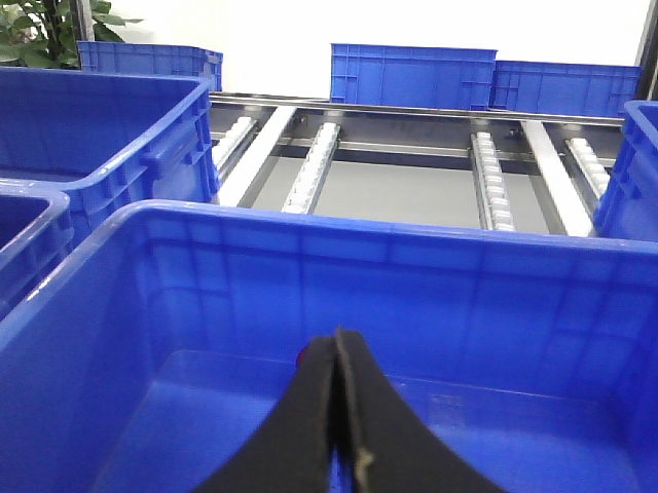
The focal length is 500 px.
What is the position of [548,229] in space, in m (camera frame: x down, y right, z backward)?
(-0.007, 0.321, -0.733)

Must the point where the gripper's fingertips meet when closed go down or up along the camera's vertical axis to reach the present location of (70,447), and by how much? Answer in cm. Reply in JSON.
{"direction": "down", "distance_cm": 11.2}

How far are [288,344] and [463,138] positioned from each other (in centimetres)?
70.1

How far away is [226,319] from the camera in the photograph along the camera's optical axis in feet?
1.508

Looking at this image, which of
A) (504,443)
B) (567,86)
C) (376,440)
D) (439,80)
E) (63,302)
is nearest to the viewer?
(376,440)

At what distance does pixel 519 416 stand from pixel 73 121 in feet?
2.273

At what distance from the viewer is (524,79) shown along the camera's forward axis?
1.638 metres

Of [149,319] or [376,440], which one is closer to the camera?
[376,440]

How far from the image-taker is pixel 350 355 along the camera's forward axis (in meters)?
0.100

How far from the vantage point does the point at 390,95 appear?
138.1cm

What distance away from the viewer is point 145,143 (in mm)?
518

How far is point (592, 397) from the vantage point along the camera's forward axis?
0.437 m

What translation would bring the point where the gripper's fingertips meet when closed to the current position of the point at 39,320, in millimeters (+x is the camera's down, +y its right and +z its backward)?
(20, -174, -188)

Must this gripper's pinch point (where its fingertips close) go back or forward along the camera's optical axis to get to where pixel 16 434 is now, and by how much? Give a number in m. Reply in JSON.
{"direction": "forward", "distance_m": 0.176}

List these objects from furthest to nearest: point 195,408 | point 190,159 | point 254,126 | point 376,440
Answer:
point 254,126 > point 190,159 > point 195,408 > point 376,440

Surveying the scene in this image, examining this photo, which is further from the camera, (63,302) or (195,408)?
(195,408)

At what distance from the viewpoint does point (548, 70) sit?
1.623 m

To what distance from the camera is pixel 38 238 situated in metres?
0.381

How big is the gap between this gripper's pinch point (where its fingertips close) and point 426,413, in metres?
0.348

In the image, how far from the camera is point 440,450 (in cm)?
7.0

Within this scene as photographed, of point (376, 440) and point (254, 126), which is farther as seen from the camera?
point (254, 126)

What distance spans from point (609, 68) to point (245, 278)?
160.7 centimetres

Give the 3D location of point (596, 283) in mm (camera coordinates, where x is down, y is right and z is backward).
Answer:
(36, 199, -375)

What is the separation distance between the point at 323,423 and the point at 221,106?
1.041m

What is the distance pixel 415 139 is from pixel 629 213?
0.504m

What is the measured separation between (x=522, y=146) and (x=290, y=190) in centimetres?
47.0

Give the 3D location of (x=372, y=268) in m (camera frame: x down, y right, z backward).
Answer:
(0.027, 0.037, -0.398)
